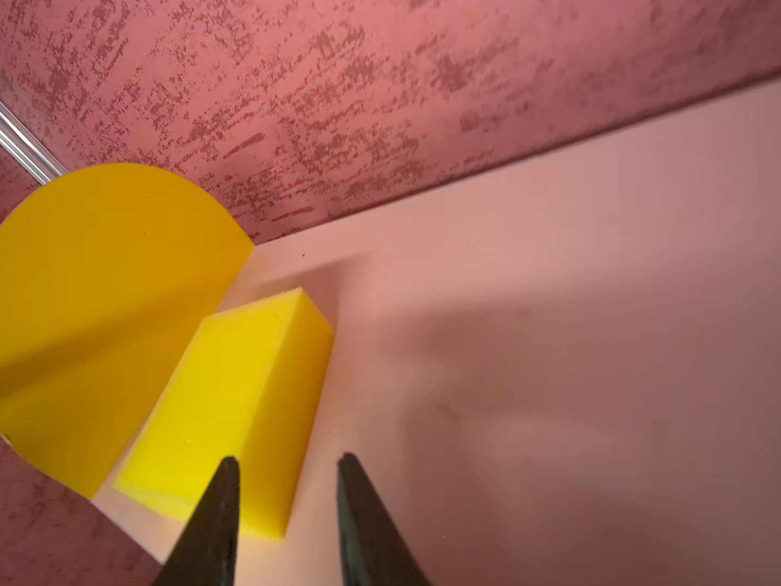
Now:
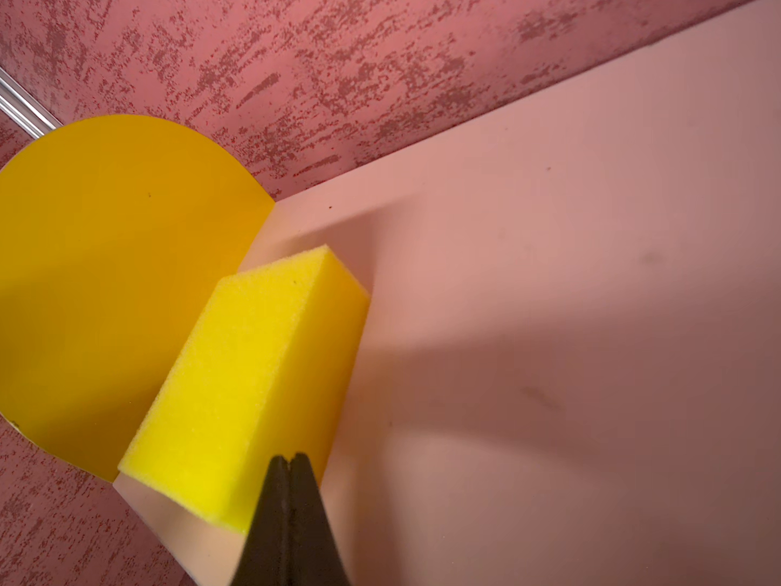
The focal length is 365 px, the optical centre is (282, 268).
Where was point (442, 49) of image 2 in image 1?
[401, 130]
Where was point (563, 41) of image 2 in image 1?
[494, 135]
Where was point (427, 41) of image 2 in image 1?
[389, 123]
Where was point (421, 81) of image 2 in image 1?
[384, 153]
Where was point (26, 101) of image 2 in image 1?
[19, 131]
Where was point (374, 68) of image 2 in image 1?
[345, 138]
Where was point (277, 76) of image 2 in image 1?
[262, 135]
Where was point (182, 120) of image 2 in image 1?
[171, 163]
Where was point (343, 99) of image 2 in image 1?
[319, 160]
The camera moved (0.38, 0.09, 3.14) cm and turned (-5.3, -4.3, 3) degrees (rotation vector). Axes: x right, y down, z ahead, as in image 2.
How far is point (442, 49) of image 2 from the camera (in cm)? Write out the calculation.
Match in image 1: (401, 130)
Lens distortion: small, but non-square pixels can throw off triangulation
Depth ≈ 23.9 cm
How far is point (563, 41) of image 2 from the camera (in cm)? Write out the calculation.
Match in image 1: (494, 135)
Lens distortion: small, but non-square pixels can throw off triangulation
Depth ≈ 20.9 cm
